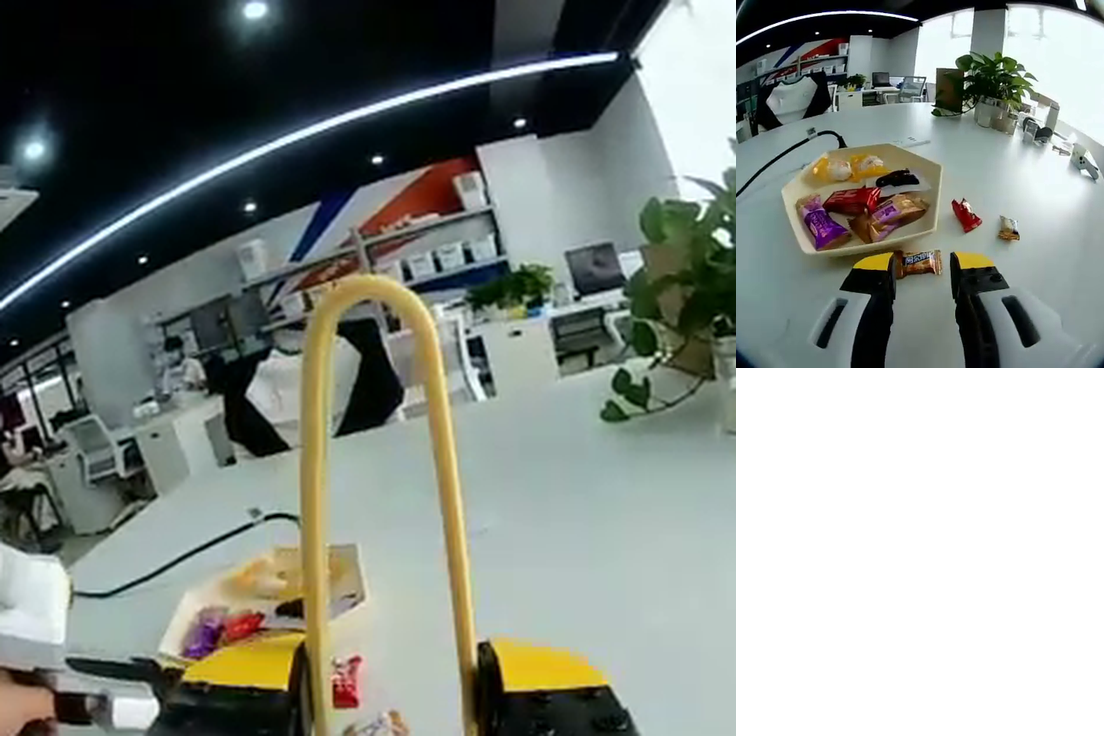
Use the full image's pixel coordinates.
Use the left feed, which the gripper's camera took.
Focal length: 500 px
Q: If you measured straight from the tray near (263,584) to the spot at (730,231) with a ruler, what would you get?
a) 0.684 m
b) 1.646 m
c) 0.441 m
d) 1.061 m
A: a) 0.684 m
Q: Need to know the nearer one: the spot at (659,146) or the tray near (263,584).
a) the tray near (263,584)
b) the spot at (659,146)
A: a) the tray near (263,584)
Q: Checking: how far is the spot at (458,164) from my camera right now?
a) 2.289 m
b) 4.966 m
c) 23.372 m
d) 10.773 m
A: b) 4.966 m
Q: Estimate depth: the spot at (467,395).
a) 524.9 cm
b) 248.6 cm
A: b) 248.6 cm
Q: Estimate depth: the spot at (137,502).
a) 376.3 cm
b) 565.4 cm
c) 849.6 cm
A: a) 376.3 cm
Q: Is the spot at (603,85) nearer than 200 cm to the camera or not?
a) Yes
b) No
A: b) No
